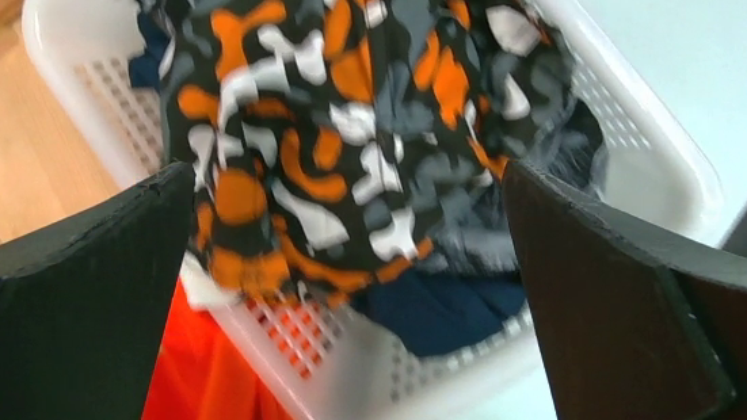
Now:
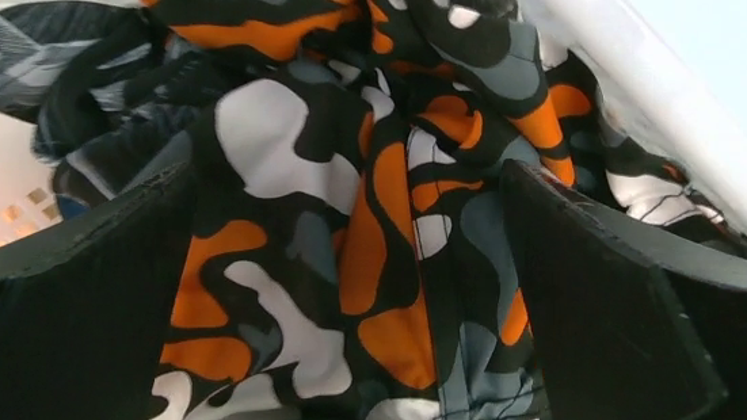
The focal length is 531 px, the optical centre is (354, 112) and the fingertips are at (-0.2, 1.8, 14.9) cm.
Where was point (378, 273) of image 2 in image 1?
[345, 33]
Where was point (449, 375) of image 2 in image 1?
[381, 91]
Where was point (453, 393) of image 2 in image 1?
[383, 104]
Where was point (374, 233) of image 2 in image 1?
[345, 12]
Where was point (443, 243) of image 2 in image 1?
[381, 20]
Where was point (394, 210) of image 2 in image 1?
out of view
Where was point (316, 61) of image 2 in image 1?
out of view
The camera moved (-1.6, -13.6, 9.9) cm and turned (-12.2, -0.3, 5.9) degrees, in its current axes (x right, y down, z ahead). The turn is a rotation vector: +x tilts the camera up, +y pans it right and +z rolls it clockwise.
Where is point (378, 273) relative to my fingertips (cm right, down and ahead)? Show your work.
In image 1: (345, 33)
Lens distortion: small
With the camera's turn undone = (345, 33) rotated by (12.2, 0.3, -5.9) degrees = (333, -87)
Shift in y = -87 - 273 = -360 px
Pixels from centre = -87 - 112 = -199 px
Depth = (focal length × move down - pixels from centre × move ahead) / shift = (531 × (-13.6) - (-199) × 9.9) / (-360) = (-7221.6 - (-1970.1)) / (-360) = -5251.5 / (-360) = 14.6 cm
Right of the camera = (x - centre x) × depth / focal length = (378 - 354) × 14.6 / 531 = 0.7 cm
Down from the camera = (y - centre y) × depth / focal length = (273 - 112) × 14.6 / 531 = 4.4 cm
From the fingertips = (right, down, depth) - fingertips = (0.7, 4.4, 14.6) - (-0.2, 1.8, 14.9) = (0.9, 2.6, -0.3) cm
Between the fingers? maybe
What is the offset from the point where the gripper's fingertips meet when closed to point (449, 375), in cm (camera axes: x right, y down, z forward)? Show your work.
In image 1: (381, 91)
Lens distortion: small
With the camera's turn undone = (381, 91) rotated by (12.2, 0.3, -5.9) degrees = (376, -28)
Shift in y = -28 - 375 = -403 px
Pixels from centre = -28 - 112 = -140 px
Depth = (focal length × move down - pixels from centre × move ahead) / shift = (531 × (-13.6) - (-140) × 9.9) / (-403) = (-7221.6 - (-1386)) / (-403) = -5835.6 / (-403) = 14.5 cm
Right of the camera = (x - centre x) × depth / focal length = (449 - 354) × 14.5 / 531 = 2.6 cm
Down from the camera = (y - centre y) × depth / focal length = (375 - 112) × 14.5 / 531 = 7.2 cm
From the fingertips = (right, down, depth) - fingertips = (2.6, 7.2, 14.5) - (-0.2, 1.8, 14.9) = (2.8, 5.4, -0.4) cm
Between the fingers? no
